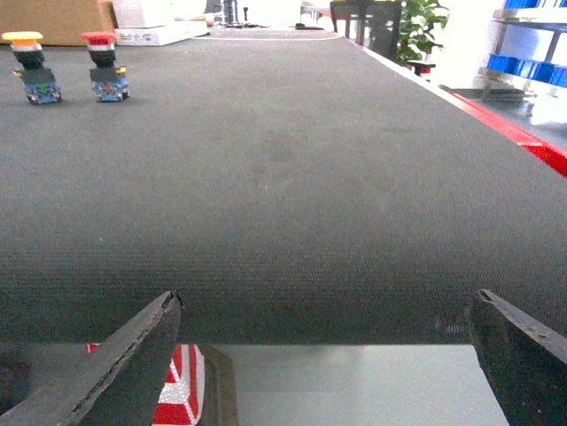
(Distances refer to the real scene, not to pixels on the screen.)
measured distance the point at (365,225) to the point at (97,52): 39.7 cm
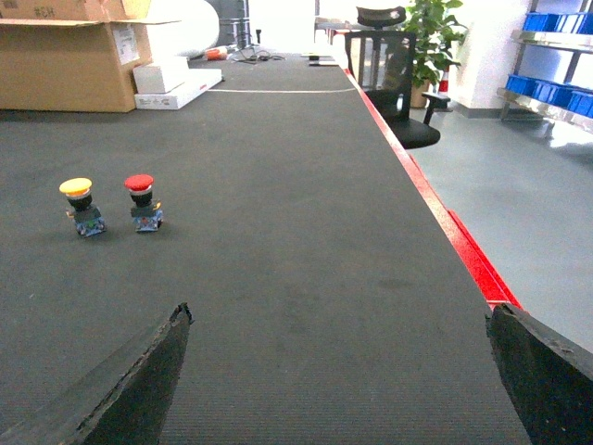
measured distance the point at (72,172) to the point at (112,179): 9.5 cm
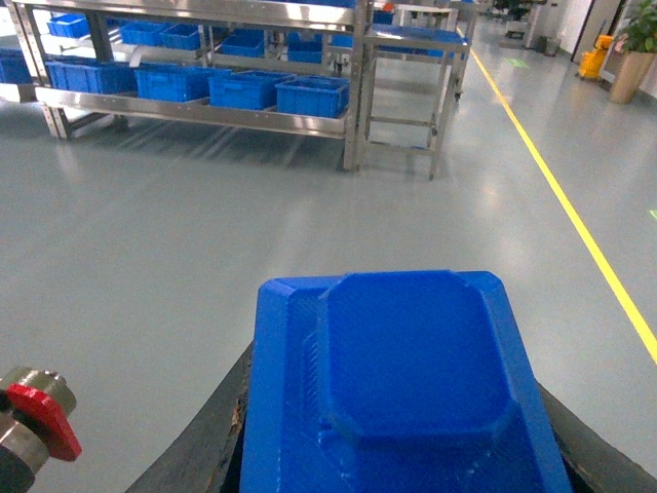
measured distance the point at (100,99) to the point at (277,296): 290.5 cm
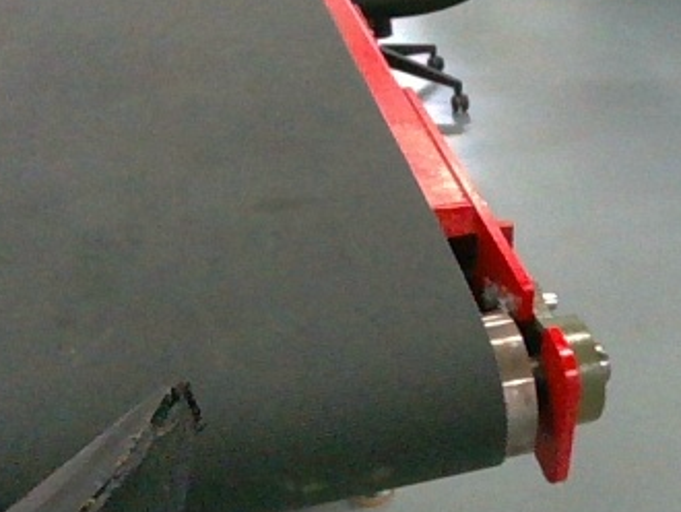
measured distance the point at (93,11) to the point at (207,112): 35.5 cm
